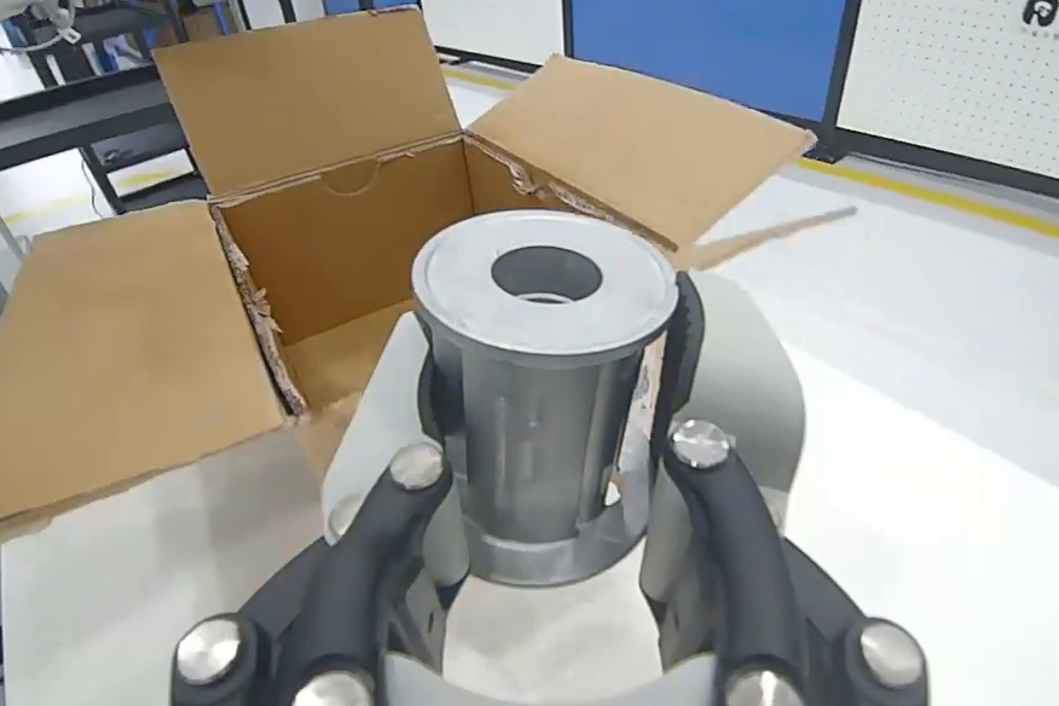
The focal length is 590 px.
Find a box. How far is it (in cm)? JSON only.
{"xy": [161, 339], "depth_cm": 29.3}
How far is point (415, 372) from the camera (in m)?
0.10
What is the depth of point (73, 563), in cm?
36.7
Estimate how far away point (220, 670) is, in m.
0.06
